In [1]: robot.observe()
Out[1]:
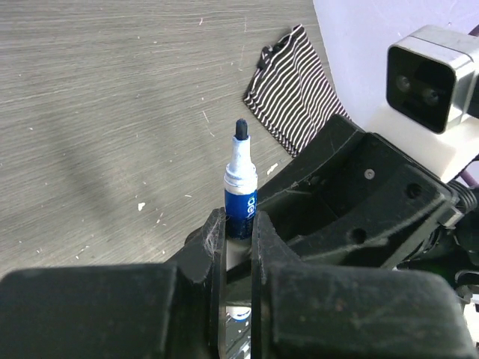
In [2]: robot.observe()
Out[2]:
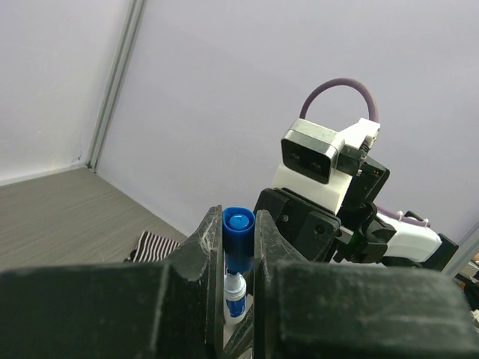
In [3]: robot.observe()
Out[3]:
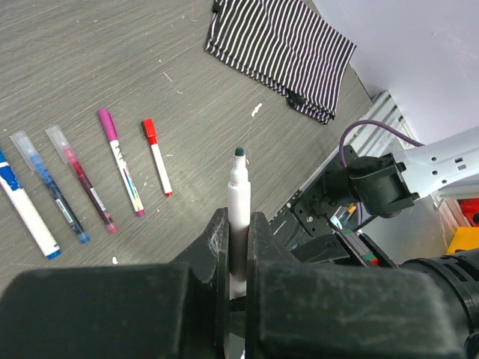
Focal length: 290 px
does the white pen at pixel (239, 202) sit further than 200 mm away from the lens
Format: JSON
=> {"answer": false}
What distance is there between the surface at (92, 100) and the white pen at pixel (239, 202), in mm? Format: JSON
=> {"answer_mm": 326}
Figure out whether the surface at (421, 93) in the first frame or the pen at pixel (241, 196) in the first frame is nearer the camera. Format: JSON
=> {"answer": "pen at pixel (241, 196) in the first frame"}
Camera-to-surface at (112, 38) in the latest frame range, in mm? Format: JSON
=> {"answer_mm": 385}
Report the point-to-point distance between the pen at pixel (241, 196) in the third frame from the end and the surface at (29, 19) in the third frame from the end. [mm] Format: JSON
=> {"answer_mm": 298}
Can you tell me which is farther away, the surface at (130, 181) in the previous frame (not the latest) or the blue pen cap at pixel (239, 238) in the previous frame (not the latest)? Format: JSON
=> {"answer": "surface at (130, 181) in the previous frame (not the latest)"}
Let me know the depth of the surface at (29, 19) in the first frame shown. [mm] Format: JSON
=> {"answer_mm": 276}
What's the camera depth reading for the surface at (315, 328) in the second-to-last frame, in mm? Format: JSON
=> {"answer_mm": 34}
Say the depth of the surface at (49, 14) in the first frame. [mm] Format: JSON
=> {"answer_mm": 287}
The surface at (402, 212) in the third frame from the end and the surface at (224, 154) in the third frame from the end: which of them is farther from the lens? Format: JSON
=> {"answer": "surface at (224, 154) in the third frame from the end"}
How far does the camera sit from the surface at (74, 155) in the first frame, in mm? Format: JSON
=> {"answer_mm": 294}
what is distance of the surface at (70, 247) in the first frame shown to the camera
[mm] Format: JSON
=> {"answer_mm": 287}
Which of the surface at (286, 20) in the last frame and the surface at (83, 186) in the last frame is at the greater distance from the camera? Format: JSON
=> {"answer": "surface at (286, 20) in the last frame"}
